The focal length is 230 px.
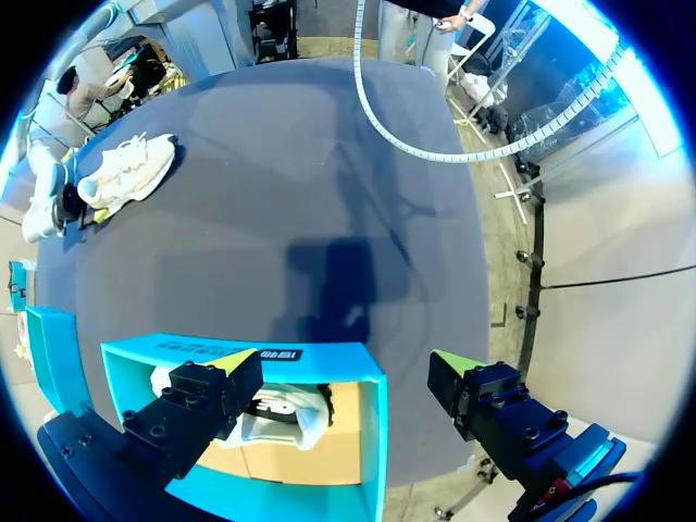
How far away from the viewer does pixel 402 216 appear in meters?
0.36

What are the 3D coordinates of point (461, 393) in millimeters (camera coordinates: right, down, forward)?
(44, 49, 71)

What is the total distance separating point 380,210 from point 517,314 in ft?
4.54

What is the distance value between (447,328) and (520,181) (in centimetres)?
172.2

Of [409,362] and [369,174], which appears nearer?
[409,362]

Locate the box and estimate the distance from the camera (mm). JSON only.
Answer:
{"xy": [272, 355], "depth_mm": 245}

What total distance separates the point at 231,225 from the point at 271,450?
0.39 m

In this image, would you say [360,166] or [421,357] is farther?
[360,166]

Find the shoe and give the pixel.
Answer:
(126,169)

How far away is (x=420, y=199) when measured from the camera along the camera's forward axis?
364 mm

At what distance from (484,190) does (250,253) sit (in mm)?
1470

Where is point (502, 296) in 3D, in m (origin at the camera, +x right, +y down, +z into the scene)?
(0.964, 0.184, 1.171)

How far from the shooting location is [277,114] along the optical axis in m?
0.37

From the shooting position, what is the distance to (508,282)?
1186 mm

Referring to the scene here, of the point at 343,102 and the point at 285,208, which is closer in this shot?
the point at 285,208

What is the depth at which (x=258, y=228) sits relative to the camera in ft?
1.11

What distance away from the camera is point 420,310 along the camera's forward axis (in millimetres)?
339

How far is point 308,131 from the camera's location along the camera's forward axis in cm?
36.7

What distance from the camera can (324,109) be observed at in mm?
376
